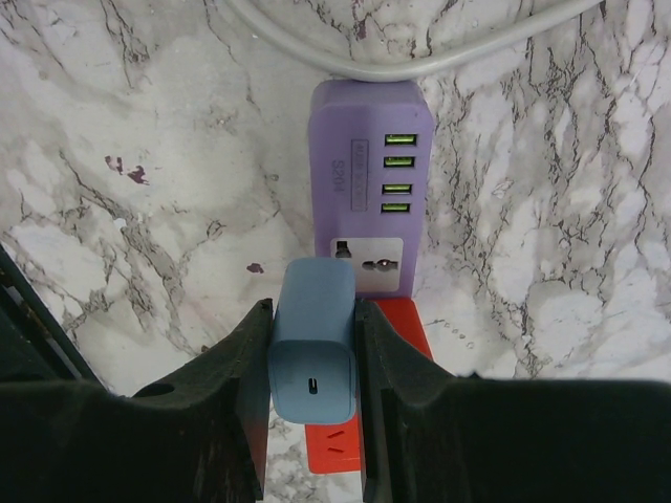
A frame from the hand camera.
**Question:** Say the depth of the point at (391, 379). (Unit: centimeters) Format: JSON
**Answer:** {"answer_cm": 7.5}

**Question:** Say the depth of the point at (121, 51). (Unit: centimeters) Format: JSON
**Answer:** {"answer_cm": 16.9}

**Question:** Say the depth of the point at (453, 475). (Unit: centimeters) Format: JSON
**Answer:** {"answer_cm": 3.2}

